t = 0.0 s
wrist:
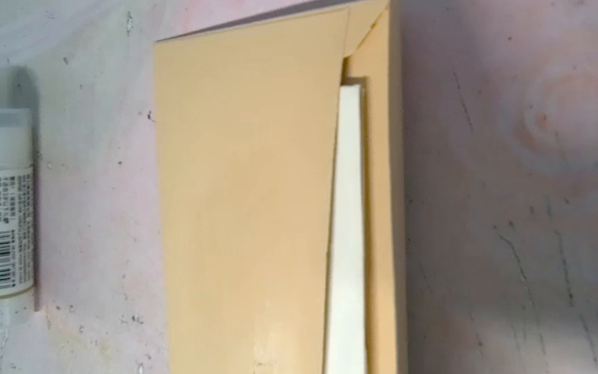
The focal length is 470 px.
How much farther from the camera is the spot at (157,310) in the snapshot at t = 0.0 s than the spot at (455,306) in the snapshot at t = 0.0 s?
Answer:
~84 millimeters
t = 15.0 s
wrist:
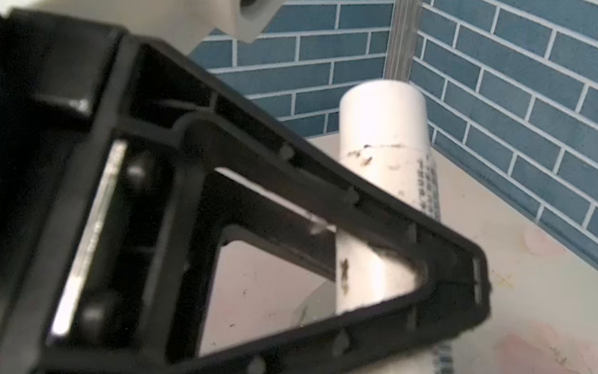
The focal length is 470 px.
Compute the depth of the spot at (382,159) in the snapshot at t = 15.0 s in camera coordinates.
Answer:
~107 millimeters
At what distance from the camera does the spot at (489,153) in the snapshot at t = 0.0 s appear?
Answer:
~116 millimeters
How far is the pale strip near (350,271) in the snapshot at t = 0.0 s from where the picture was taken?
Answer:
~135 millimeters
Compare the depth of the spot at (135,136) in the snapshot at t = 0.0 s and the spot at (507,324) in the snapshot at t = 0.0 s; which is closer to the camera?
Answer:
the spot at (507,324) in the snapshot at t = 0.0 s
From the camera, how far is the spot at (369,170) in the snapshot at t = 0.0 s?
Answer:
~127 millimeters
